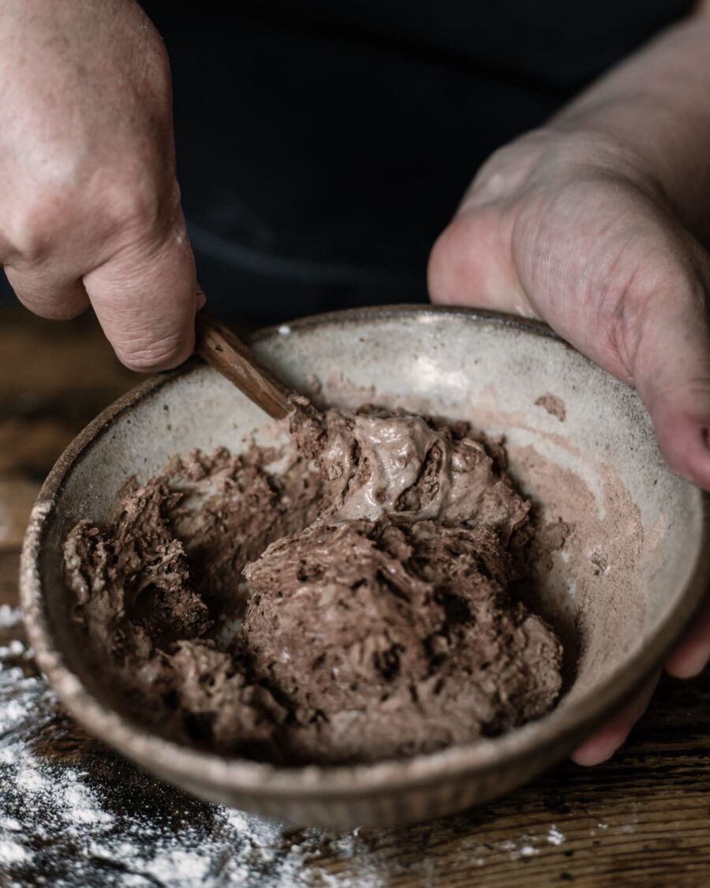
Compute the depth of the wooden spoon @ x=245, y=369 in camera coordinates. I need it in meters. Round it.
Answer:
0.35
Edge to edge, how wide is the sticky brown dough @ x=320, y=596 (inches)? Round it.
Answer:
4
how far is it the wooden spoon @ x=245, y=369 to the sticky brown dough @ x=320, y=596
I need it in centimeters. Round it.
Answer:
7
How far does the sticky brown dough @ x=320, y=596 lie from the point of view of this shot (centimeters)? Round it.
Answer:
31
